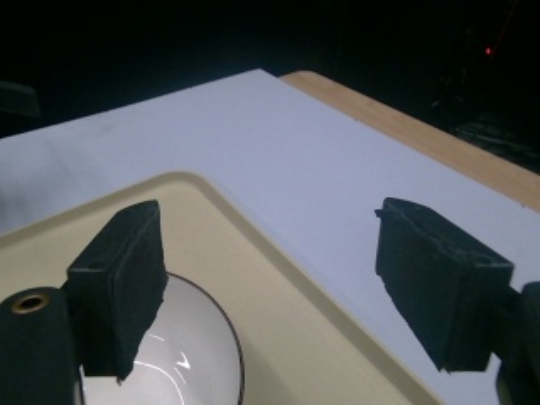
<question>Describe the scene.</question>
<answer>Two dark gripper fingers reach over a pale surface with a cream tray on it. A shiny white dish with a dark rim sits in the tray, partly hidden by the left finger. The background is very dark, with a small red light at the upper right.</answer>
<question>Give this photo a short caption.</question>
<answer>Gripper above a tray and dish</answer>
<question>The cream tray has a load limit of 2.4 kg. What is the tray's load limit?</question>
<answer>The tray's load limit is 2.4 kg.</answer>
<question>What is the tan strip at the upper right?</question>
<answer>It is a wood-coloured edge alongside the pale surface.</answer>
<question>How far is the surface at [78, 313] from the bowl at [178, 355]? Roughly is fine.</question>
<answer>~16 centimetres</answer>
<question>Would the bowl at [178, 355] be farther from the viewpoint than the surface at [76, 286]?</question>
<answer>yes</answer>
